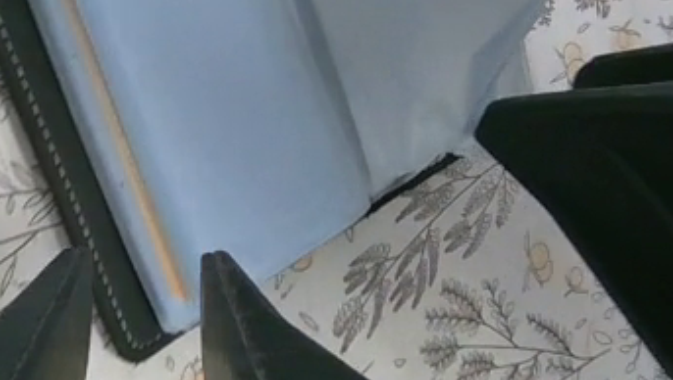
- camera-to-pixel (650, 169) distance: 7.5 inches
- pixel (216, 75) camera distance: 7.8 inches
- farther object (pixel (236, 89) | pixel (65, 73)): pixel (236, 89)
